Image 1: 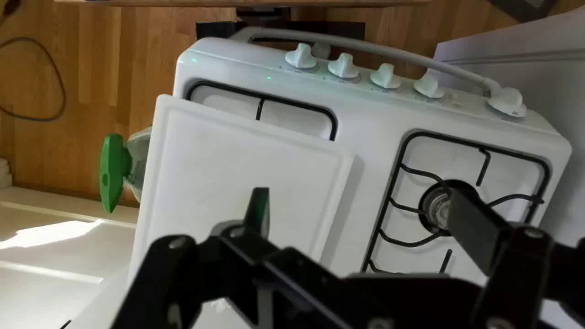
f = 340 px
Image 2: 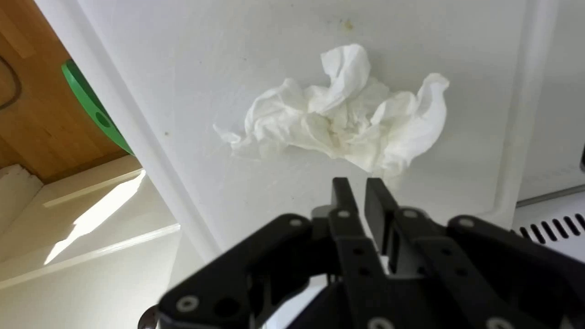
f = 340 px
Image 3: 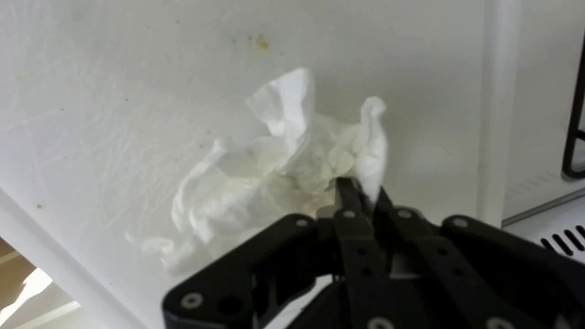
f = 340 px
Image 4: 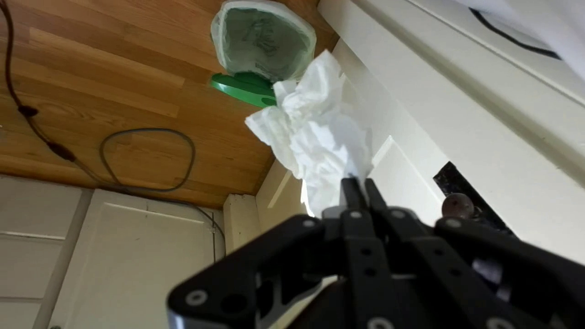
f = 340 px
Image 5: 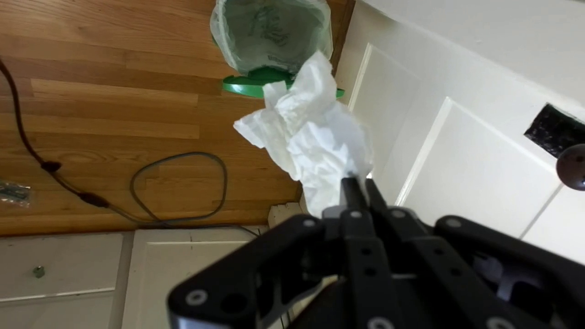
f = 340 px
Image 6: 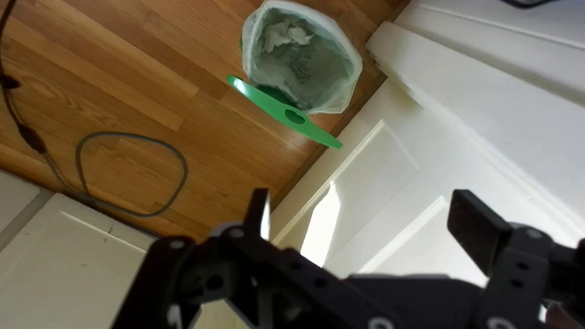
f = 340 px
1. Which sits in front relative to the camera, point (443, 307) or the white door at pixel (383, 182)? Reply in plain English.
In this photo, of point (443, 307) and the white door at pixel (383, 182), the one closer to the camera is point (443, 307).
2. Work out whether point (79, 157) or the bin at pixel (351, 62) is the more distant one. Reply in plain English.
Out of point (79, 157) and the bin at pixel (351, 62), the one further from the camera is point (79, 157).
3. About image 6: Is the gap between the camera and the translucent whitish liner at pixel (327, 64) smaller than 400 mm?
No
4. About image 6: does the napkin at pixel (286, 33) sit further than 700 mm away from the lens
Yes
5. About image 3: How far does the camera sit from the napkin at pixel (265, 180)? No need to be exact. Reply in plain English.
The napkin at pixel (265, 180) appears at a camera distance of 158 mm.
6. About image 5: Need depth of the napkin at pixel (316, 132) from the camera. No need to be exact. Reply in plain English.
The picture puts the napkin at pixel (316, 132) at a depth of 175 mm.
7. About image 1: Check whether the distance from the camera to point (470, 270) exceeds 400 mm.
Yes
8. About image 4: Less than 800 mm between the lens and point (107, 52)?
No
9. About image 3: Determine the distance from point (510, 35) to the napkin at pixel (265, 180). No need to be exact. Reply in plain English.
The estimated distance from the napkin at pixel (265, 180) to point (510, 35) is 138 mm.
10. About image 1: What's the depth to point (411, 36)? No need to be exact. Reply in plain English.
Looking through the camera, point (411, 36) is about 1307 mm away.
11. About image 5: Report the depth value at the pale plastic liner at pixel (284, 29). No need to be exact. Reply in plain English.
The pale plastic liner at pixel (284, 29) sits 981 mm from the camera.
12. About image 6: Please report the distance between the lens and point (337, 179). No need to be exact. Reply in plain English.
The z-distance from the camera to point (337, 179) is 1027 mm.
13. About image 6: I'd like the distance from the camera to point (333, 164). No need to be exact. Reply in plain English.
Measured from the camera, point (333, 164) is 1072 mm away.
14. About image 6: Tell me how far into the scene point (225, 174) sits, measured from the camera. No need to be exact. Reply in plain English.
From where the picture was taken, point (225, 174) is about 1176 mm away.
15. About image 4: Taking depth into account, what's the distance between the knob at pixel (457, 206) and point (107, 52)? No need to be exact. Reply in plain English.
distance from the knob at pixel (457, 206) to point (107, 52) is roughly 1091 mm
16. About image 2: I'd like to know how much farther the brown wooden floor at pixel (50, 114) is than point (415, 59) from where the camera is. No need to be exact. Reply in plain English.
How much farther the brown wooden floor at pixel (50, 114) is than point (415, 59) from the camera: 1017 mm.
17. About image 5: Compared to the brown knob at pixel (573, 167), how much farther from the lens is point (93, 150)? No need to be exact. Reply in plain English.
The depth gap between the brown knob at pixel (573, 167) and the farther point (93, 150) is 687 mm.
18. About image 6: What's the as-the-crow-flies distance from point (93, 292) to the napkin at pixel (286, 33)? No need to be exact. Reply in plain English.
The distance separating point (93, 292) and the napkin at pixel (286, 33) is roughly 942 mm.
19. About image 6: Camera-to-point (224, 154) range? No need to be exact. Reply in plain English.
From where the picture was taken, point (224, 154) is about 1132 mm away.
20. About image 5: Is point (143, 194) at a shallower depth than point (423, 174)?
No
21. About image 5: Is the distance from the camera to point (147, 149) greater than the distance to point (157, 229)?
No
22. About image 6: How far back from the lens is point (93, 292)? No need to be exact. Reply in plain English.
Seen from the camera, point (93, 292) lies at a depth of 1002 mm.
